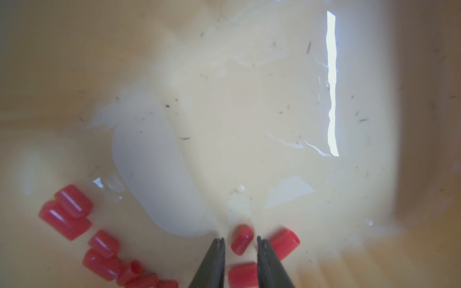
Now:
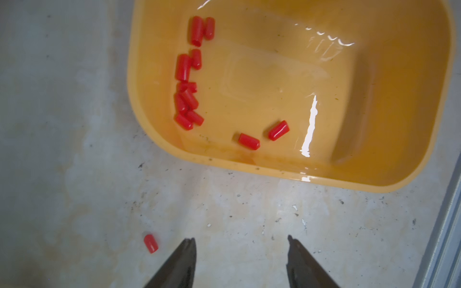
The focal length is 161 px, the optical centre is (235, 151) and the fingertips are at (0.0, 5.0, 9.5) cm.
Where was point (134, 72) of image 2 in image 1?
out of view
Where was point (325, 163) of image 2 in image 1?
[386, 230]
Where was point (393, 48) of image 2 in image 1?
out of view
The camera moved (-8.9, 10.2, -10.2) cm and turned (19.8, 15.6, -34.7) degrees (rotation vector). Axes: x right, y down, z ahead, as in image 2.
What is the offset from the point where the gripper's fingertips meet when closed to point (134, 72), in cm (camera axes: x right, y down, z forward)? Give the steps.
Match in image 1: out of view, so can't triangulate
Depth by eye ≈ 10.0 cm
Right of the camera ≈ -6.3 cm
Down from the camera ≈ -4.6 cm
Offset = (right, down, depth) - fingertips = (-6.3, -4.6, 10.0) - (0.0, 5.0, 9.5) = (-6.3, -9.6, 0.5) cm
Between the fingers? no
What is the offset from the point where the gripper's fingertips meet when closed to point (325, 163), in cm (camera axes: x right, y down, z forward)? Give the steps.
Match in image 1: (386, 230)
Lens distortion: small
Corrected for the turn = (386, 230) rotated by (-19.8, -15.6, 34.7) degrees = (262, 372)
Disparity in y = 372 - 163 = 209 px
Pixels from centre = 372 - 151 = 221 px
Depth = (focal length × move down - pixels from centre × move ahead) / disparity = (161 × 10.2 - 221 × (-10.2)) / 209 = (1642.2 - (-2254.2)) / 209 = 3896.4 / 209 = 18.6 cm
Right of the camera = (x - centre x) × depth / focal length = (325 - 235) × 18.6 / 161 = 10.4 cm
Down from the camera = (y - centre y) × depth / focal length = (163 - 151) × 18.6 / 161 = 1.4 cm
Offset = (right, down, depth) - fingertips = (10.4, 1.4, 18.6) - (0.0, 5.0, 9.5) = (10.4, -3.6, 9.1) cm
Between the fingers? no
